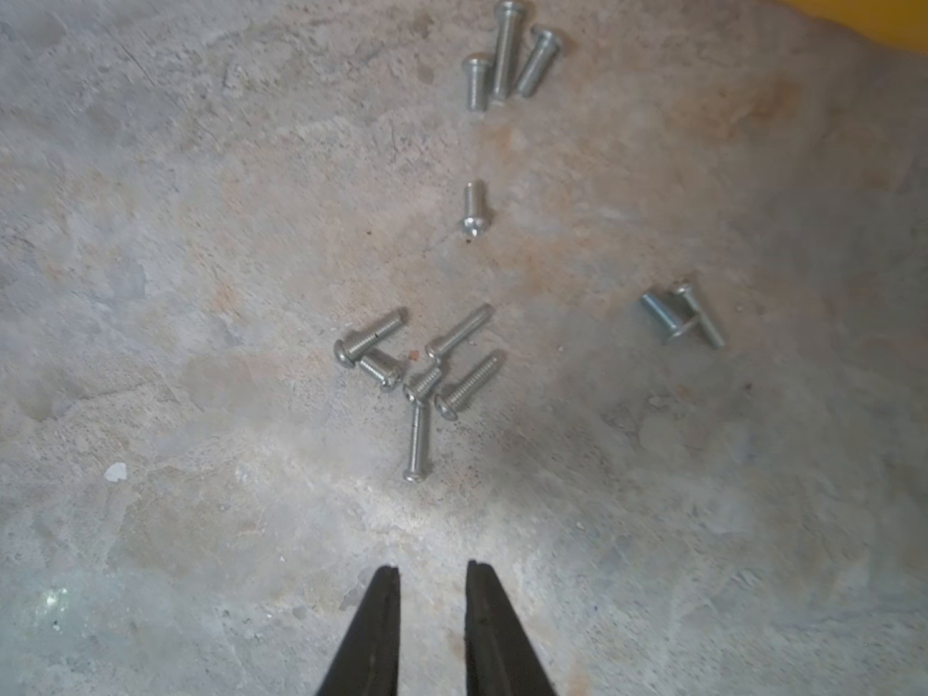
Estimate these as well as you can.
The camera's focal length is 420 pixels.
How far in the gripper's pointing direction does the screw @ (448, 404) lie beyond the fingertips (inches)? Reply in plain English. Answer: Looks like 2.0 in.
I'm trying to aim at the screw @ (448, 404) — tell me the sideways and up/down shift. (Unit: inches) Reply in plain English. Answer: Shift it 0.2 in to the right and 0.4 in up.
